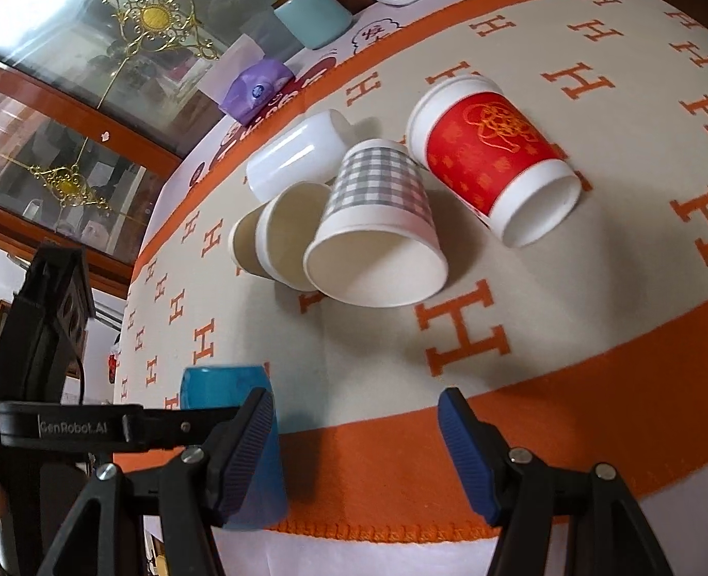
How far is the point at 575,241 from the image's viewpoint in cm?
13.6

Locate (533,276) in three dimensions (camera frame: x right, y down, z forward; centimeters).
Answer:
(9.3, -0.7, 14.5)

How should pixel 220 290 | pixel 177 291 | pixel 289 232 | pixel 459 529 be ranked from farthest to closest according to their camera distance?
pixel 177 291
pixel 220 290
pixel 289 232
pixel 459 529

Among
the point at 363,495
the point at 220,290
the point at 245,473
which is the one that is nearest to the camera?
the point at 245,473

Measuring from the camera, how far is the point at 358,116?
0.289 metres

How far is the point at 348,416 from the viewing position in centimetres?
18.0

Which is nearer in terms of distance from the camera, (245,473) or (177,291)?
(245,473)

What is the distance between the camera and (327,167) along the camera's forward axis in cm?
23.3

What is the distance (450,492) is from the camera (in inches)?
5.07

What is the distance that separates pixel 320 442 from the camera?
184 mm

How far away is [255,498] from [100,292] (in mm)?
1557

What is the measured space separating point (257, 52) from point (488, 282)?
55.2 centimetres

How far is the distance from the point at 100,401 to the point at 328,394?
168.3cm

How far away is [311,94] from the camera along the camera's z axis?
0.381 meters

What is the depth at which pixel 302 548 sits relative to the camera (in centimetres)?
16.0

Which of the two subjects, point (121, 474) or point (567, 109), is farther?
point (567, 109)

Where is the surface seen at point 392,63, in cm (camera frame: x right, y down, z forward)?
(4.4, -26.2, 29.8)

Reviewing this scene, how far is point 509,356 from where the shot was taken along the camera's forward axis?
0.139 m

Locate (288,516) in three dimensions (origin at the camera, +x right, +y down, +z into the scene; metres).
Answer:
(-0.047, 0.159, 0.176)

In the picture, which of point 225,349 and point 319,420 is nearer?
point 319,420

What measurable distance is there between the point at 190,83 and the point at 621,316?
881 mm

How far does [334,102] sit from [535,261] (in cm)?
30.2

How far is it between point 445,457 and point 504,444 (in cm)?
7.2
